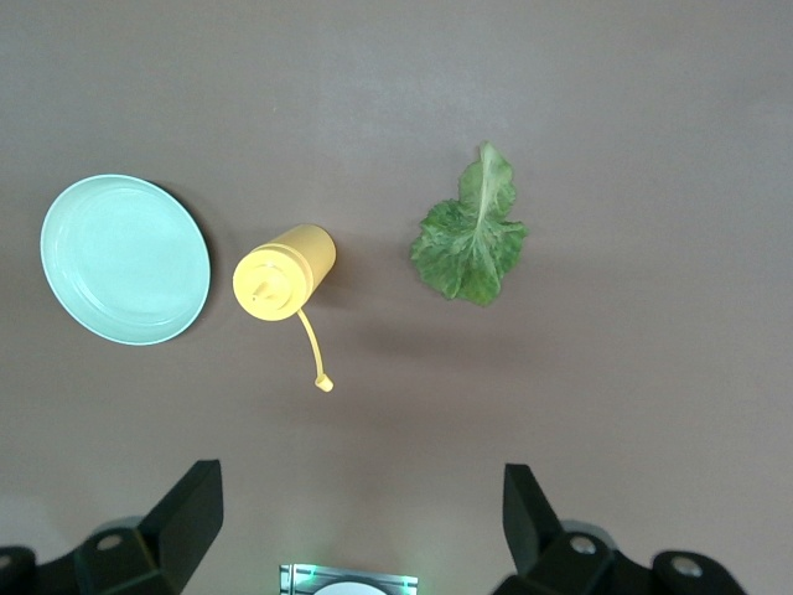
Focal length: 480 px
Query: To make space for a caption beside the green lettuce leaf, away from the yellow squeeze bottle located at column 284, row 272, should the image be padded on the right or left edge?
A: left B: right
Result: B: right
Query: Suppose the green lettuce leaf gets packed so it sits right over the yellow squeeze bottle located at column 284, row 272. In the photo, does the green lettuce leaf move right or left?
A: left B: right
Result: A: left
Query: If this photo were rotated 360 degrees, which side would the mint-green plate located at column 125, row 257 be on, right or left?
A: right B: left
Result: B: left
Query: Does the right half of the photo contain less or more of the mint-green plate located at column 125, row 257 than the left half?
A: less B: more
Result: A: less
